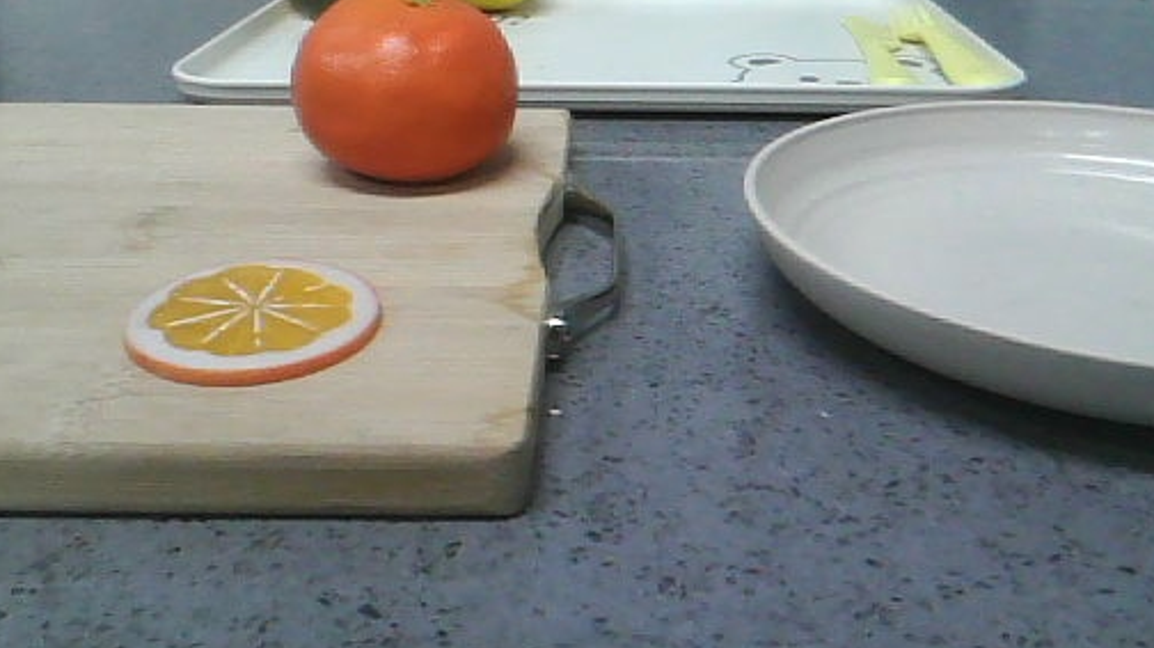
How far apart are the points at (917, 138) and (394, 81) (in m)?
0.183
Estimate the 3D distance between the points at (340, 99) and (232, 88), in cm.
17.0
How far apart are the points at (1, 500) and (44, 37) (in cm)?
65.6
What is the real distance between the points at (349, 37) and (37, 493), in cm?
16.5
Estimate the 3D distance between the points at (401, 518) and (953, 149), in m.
0.257
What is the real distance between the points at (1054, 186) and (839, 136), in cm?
7.7
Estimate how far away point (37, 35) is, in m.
0.780
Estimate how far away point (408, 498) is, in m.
0.222
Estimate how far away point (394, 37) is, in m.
0.331
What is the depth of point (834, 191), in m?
0.371
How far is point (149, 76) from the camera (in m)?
0.775
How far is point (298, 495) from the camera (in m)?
0.222
